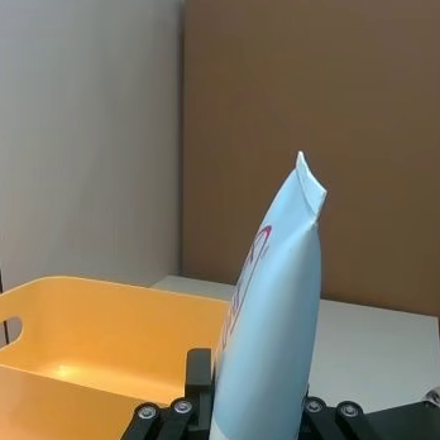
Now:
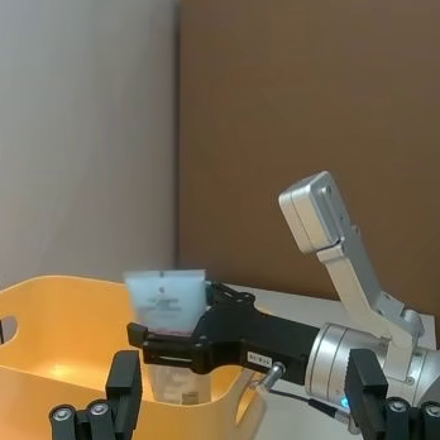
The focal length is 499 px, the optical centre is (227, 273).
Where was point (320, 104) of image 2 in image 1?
[324, 105]
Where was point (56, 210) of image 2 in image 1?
[61, 211]
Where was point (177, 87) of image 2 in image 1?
[181, 88]
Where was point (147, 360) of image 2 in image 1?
moved
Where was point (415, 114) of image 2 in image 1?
[419, 115]
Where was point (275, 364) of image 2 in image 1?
moved
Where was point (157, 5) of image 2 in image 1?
[162, 7]
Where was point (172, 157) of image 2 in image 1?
[176, 158]
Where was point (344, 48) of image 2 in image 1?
[348, 49]
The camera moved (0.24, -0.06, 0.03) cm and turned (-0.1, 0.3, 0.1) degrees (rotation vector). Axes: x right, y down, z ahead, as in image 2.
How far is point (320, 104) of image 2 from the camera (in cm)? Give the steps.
Match in image 1: (324, 105)
Lens distortion: small
With the camera's turn undone = (324, 105) rotated by (0.1, -0.3, -0.1) degrees = (321, 104)
Disparity in x = 321 − 320 = 1 px, too small to triangulate
Depth ≈ 80.8 cm
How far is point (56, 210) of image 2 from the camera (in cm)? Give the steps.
Match in image 1: (61, 211)
Lens distortion: small
With the camera's turn undone = (61, 211) rotated by (0.1, -0.3, -0.1) degrees = (58, 210)
Disparity in x = 58 − 56 = 2 px, too small to triangulate
Depth ≈ 65.8 cm
